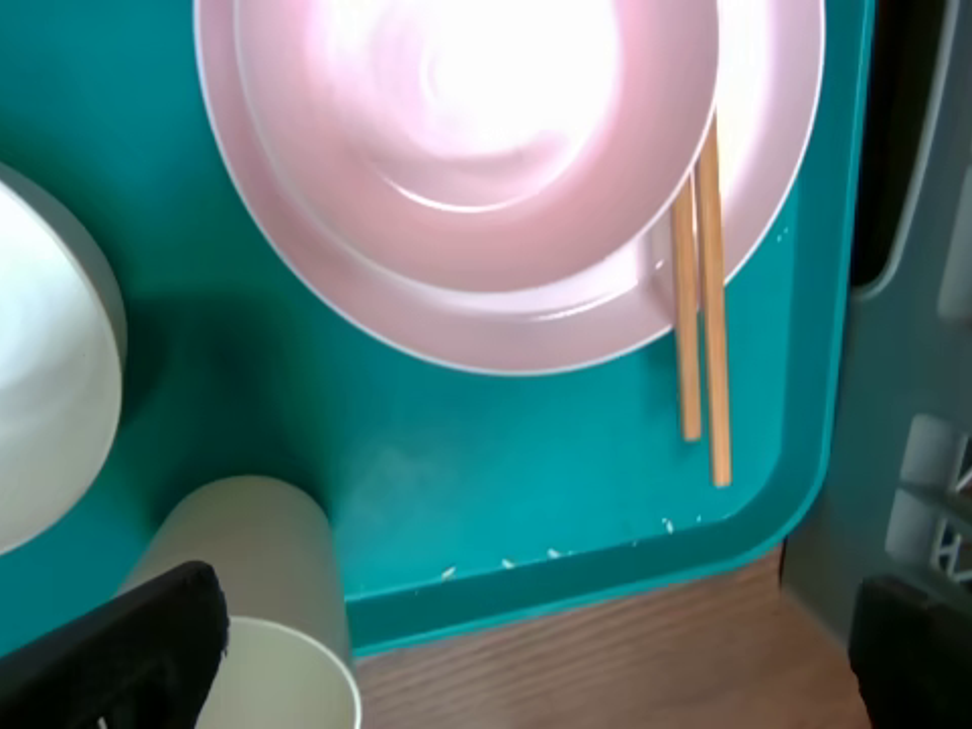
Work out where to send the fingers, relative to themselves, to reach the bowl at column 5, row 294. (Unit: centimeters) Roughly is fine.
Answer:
left: 16, then up: 1, then forward: 11
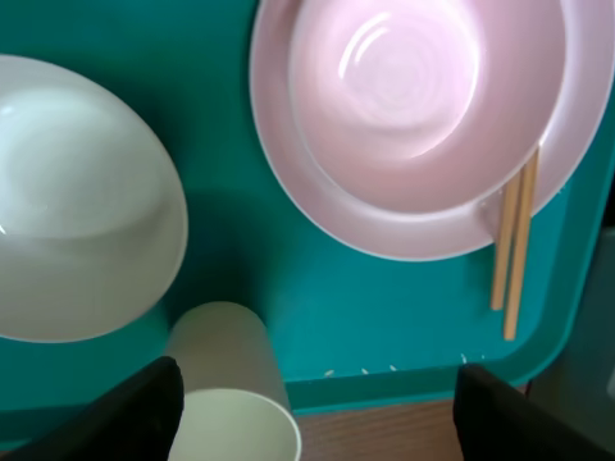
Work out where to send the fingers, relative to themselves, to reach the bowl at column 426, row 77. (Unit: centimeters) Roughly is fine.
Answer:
right: 6, then up: 5, then forward: 16
